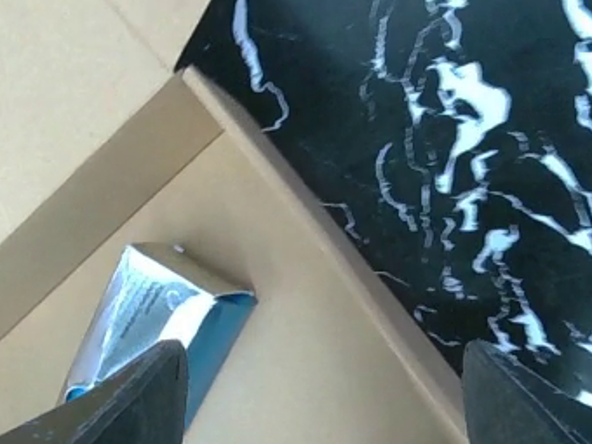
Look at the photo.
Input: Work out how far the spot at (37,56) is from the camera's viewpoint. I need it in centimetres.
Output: 26.8 centimetres
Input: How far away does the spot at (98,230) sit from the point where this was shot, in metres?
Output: 0.327 metres
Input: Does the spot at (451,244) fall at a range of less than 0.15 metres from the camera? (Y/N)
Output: N
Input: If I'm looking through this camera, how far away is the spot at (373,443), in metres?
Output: 0.289 metres
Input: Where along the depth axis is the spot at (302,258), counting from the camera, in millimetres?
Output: 309 millimetres
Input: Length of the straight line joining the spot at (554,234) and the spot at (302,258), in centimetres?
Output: 10.9 centimetres
